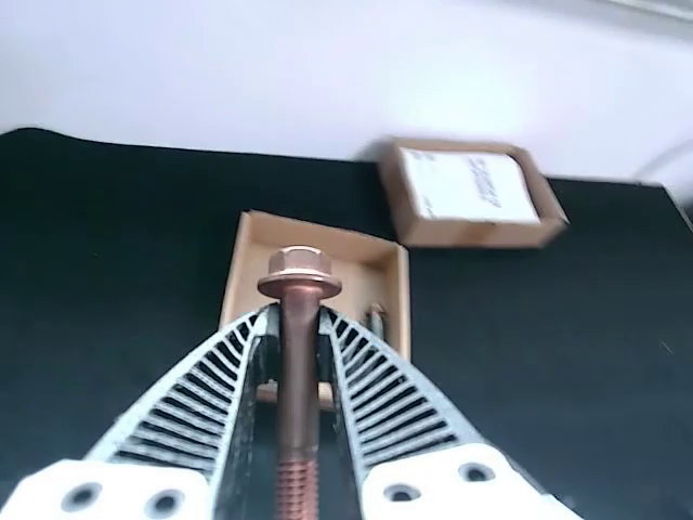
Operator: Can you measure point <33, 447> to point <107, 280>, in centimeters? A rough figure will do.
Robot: 14 centimetres
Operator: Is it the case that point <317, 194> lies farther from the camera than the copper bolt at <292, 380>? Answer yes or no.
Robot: yes
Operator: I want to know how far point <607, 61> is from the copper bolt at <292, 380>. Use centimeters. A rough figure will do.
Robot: 60 centimetres
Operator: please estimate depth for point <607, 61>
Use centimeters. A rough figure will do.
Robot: 56 centimetres
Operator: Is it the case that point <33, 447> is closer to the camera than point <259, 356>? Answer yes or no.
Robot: no
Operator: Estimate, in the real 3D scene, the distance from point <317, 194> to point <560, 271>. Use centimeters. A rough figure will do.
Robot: 32 centimetres
